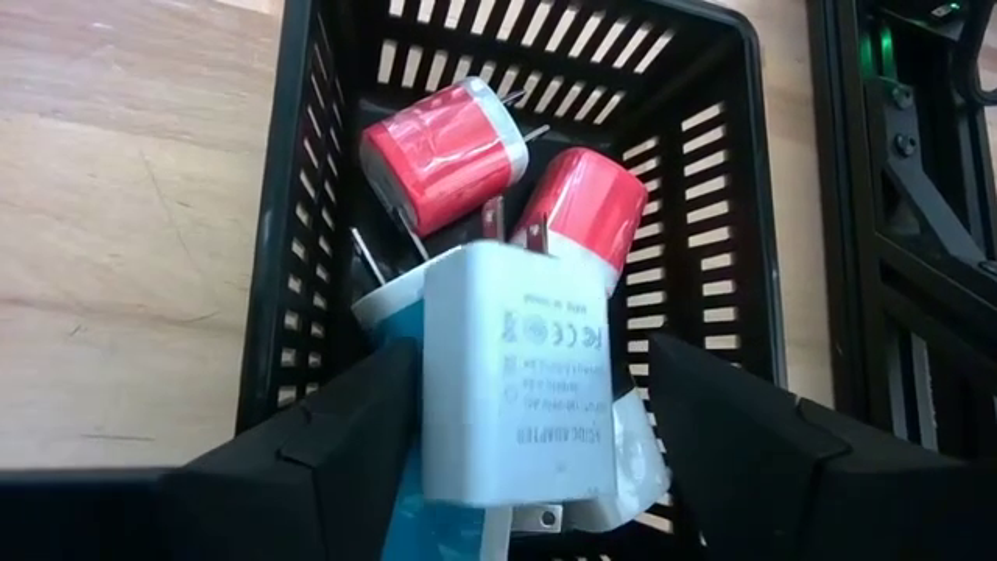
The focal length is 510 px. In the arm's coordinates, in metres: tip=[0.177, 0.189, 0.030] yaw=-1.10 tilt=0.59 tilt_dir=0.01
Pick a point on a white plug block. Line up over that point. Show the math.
White plug block: at (514, 374)
Spot straight below the gripper: (545, 364)
Gap right in the image ≈ -0.010 m
Gap up in the image ≈ -0.002 m
Image right, in the arm's axes = (cos(yaw), sin(yaw)) = (cos(-1.10), sin(-1.10)) = (0.454, -0.891)
Image up, in the arm's axes = (-sin(yaw), cos(yaw)) = (0.891, 0.454)
Move = gap right × image right + gap up × image up = -0.010 × (0.454, -0.891) + (-0.002) × (0.891, 0.454) = (-0.006, 0.008) m
New position = tip + move = (0.177, 0.189) + (-0.006, 0.008) = (0.171, 0.197) m
Length of the move = √((-0.006)² + 0.008²) = 0.010 m
Lined up before moving (within 0.02 m)? 0.010 < 0.02, so yes
